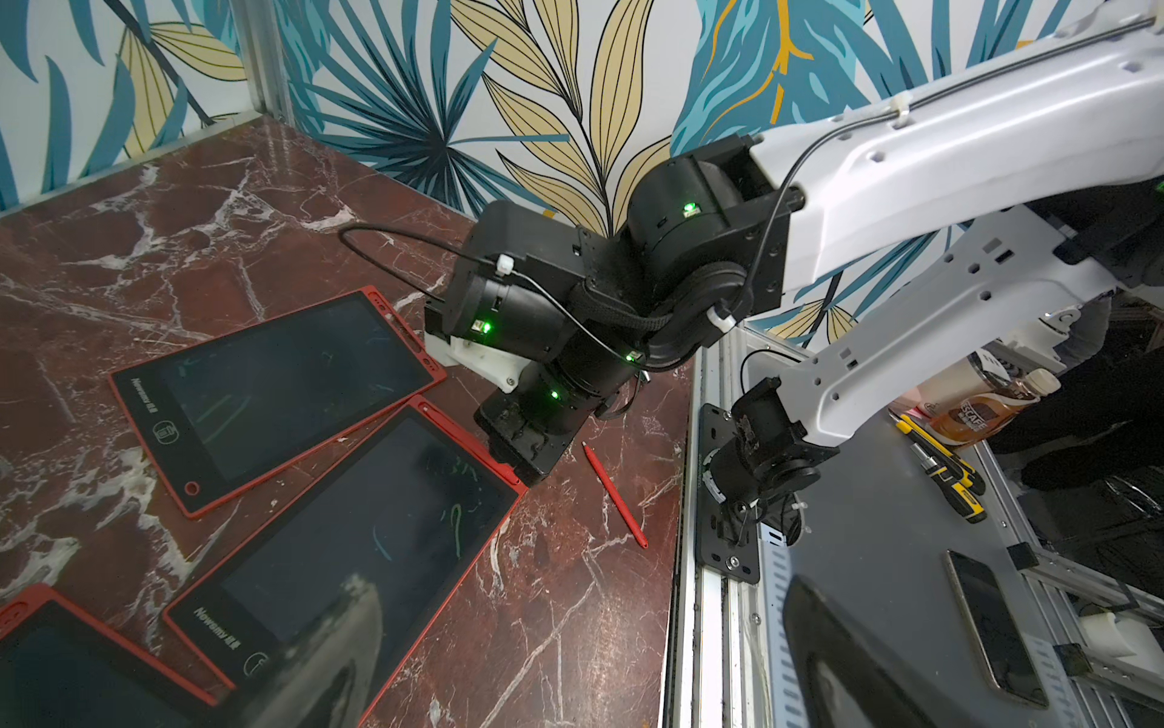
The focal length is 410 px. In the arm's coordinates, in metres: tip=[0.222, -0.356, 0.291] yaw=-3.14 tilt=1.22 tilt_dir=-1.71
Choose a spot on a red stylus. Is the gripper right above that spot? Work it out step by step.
Red stylus: at (624, 511)
Spot straight below the gripper: (448, 696)
Error right in the image ~ 0.147 m
Error up in the image ~ 0.146 m
Image right, in the arm's axes = (cos(yaw), sin(yaw)) = (cos(-3.14), sin(-3.14)) = (-1.000, -0.002)
Image up, in the arm's axes = (-sin(yaw), cos(yaw)) = (0.002, -1.000)
Move = error right * image right + error up * image up = 0.147 * (-1.000, -0.002) + 0.146 * (0.002, -1.000) = (-0.147, -0.146) m
Goal = tip + move = (0.222, -0.356) + (-0.147, -0.146) = (0.075, -0.502) m
Distance to move = sqrt((-0.147)**2 + (-0.146)**2) = 0.207 m
Lined up (within 0.02 m)? 0.207 >= 0.02, so no
